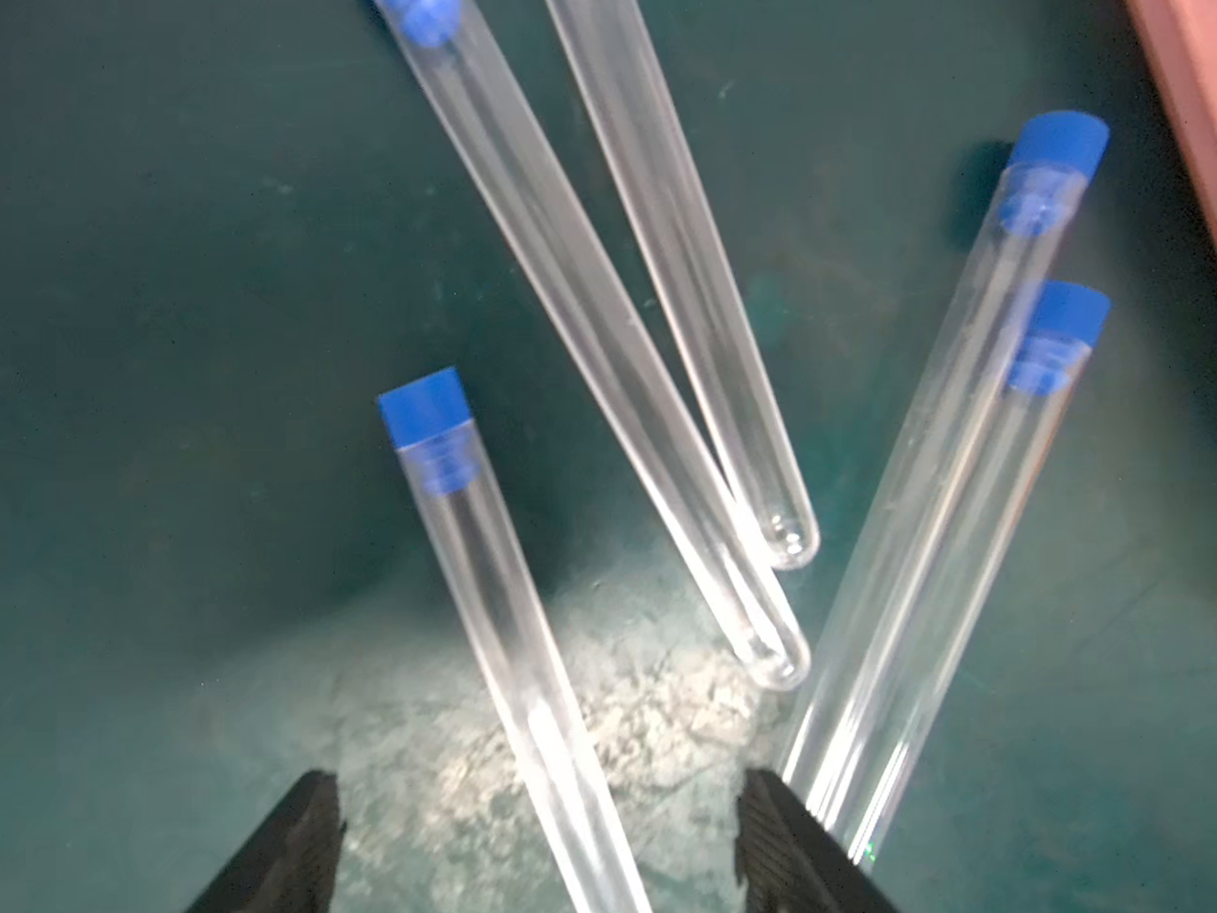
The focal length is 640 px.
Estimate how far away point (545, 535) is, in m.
0.131
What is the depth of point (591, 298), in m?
0.126
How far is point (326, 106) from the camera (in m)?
0.118
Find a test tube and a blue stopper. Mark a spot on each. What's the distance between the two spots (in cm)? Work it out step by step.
Test tube: pixel (568, 240), depth ≈ 12.4 cm
Blue stopper: pixel (1066, 136), depth ≈ 12.7 cm
Difference across the image ≈ 10.1 cm
Depth difference = 12.7 − 12.4 = 0.3 cm
Straight-line distance = √(difference across the image² + depth difference²) = √(10.1² + 0.3²) = 10.1 cm
